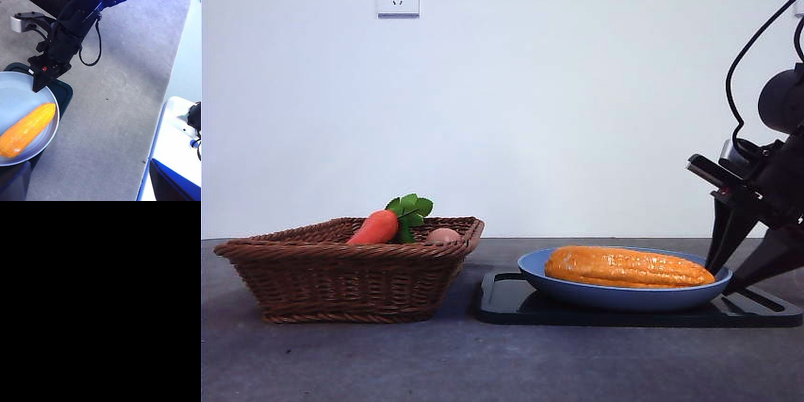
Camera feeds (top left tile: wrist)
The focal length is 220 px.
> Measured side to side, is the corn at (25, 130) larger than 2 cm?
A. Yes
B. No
A. Yes
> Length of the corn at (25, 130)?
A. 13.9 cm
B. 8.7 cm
A. 13.9 cm
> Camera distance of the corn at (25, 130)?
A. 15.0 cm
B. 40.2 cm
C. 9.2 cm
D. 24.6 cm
B. 40.2 cm
